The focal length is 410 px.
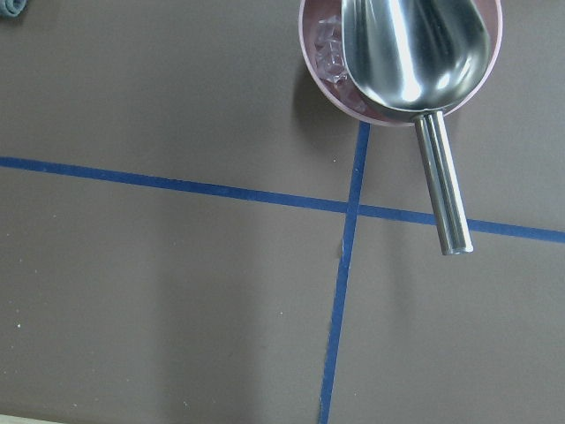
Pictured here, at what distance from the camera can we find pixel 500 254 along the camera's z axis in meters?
0.367

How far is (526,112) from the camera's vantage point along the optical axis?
364mm

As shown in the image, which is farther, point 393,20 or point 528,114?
point 528,114

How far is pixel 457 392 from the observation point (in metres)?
0.370

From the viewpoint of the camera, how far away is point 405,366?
37.1cm

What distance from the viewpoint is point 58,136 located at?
379 millimetres

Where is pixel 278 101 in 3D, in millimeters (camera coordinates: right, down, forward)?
(-5, -100, 372)

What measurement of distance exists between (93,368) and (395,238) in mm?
305

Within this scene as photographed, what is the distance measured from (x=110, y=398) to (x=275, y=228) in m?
0.222

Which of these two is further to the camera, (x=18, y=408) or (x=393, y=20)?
(x=18, y=408)

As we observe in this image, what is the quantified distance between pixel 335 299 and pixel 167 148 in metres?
0.208

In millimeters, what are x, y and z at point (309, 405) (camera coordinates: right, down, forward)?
(24, 179, 374)

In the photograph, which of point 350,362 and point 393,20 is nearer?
point 393,20

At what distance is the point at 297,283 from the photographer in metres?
0.373

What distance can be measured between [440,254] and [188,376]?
0.843 ft

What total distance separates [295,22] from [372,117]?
0.137 metres

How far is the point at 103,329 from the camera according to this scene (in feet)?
1.246

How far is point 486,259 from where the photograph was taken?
368mm

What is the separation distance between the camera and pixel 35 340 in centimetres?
38.2

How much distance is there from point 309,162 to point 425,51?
0.439 ft

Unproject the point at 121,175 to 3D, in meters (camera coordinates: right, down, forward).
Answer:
(-0.150, -0.033, 0.377)
